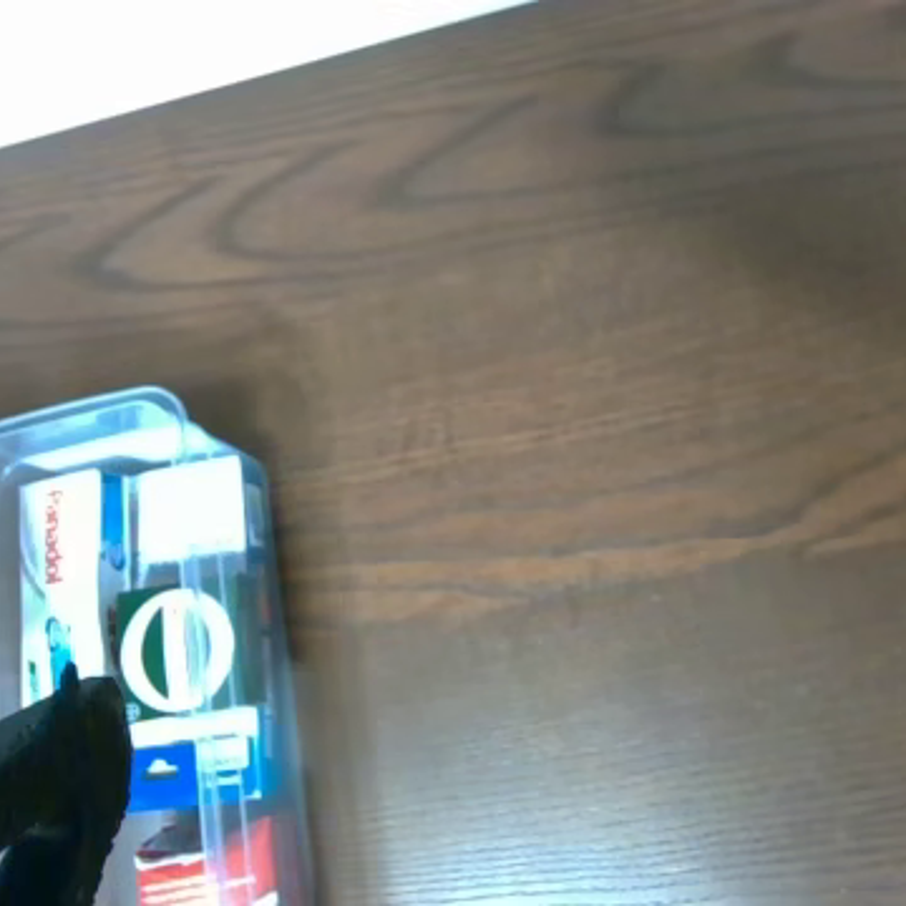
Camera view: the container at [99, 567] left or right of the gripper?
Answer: left
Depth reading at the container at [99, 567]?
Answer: 39.4cm
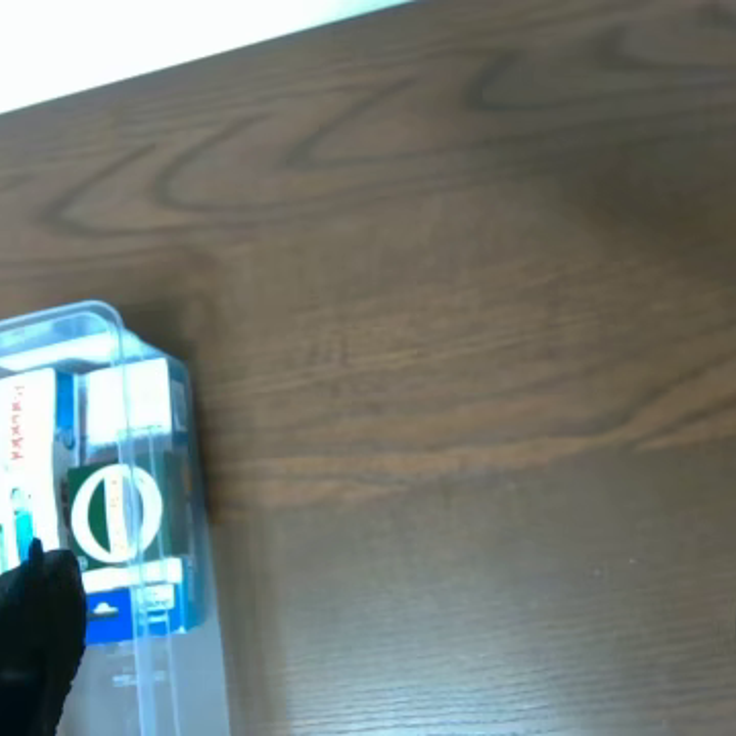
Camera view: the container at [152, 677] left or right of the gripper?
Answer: left
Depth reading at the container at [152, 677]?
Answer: 38.4cm
